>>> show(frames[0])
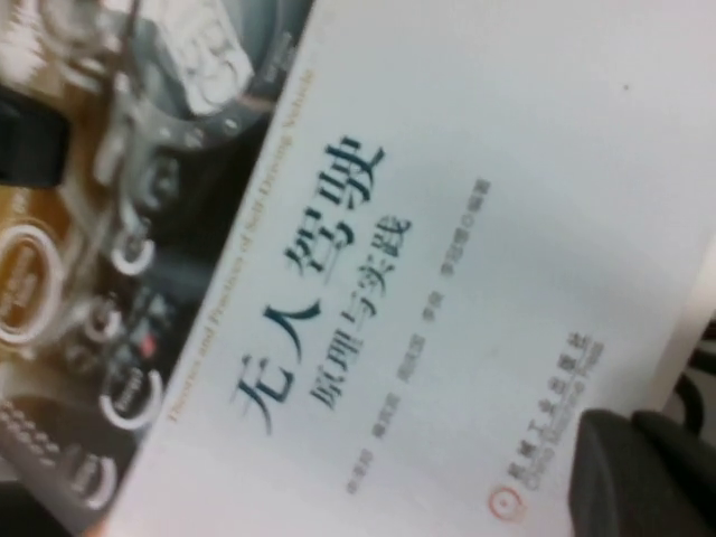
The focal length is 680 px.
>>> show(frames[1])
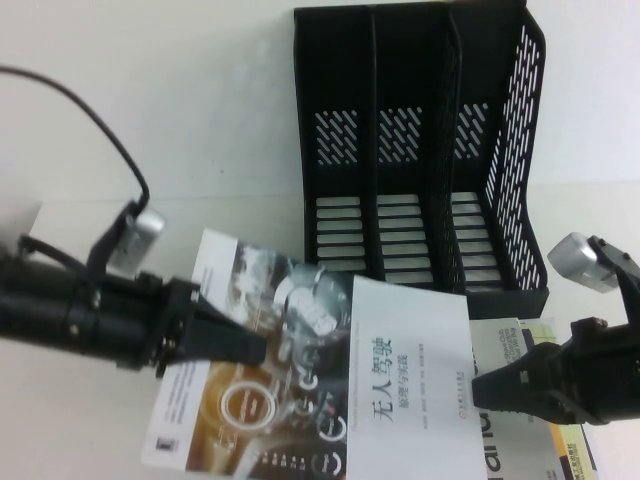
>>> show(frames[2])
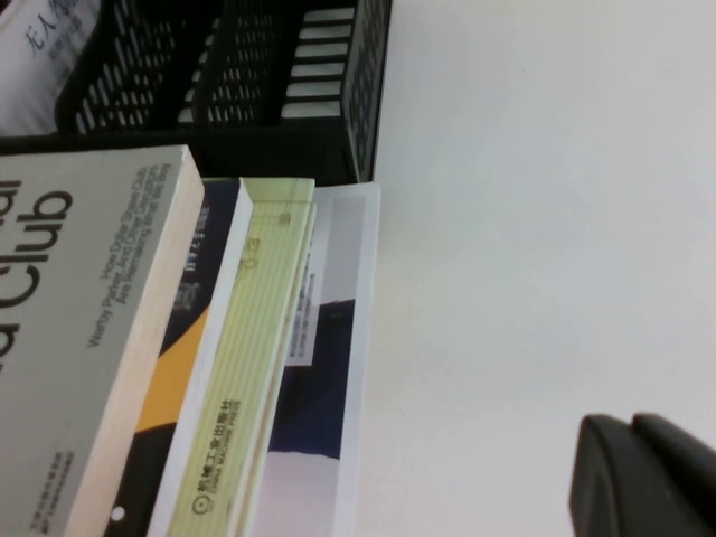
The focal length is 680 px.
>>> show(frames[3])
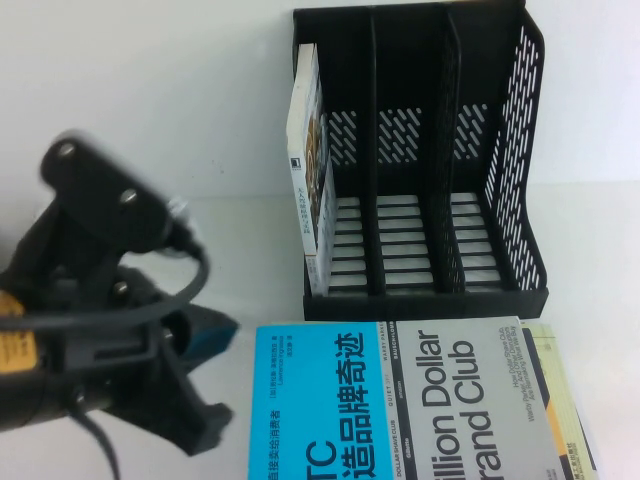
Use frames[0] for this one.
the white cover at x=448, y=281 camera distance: 14 cm
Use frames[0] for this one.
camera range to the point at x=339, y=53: 16 cm
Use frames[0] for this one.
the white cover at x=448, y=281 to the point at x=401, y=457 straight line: 4 cm
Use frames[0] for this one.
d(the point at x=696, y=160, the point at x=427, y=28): 6 cm
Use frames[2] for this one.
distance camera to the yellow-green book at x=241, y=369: 27 cm
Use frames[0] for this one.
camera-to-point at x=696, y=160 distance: 12 cm
